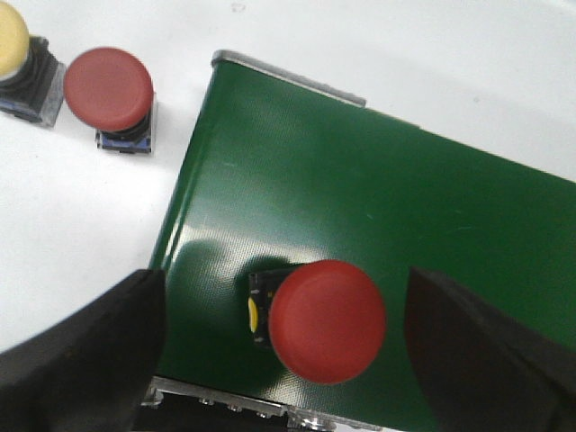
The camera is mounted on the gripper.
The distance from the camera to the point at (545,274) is 238 millimeters.
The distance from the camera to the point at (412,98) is 314 millimeters.
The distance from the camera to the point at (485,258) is 233 millimeters.
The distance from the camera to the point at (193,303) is 203 millimeters.
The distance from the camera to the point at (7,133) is 262 millimeters.
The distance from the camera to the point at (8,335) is 250 millimeters.
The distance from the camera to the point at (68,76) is 200 millimeters.
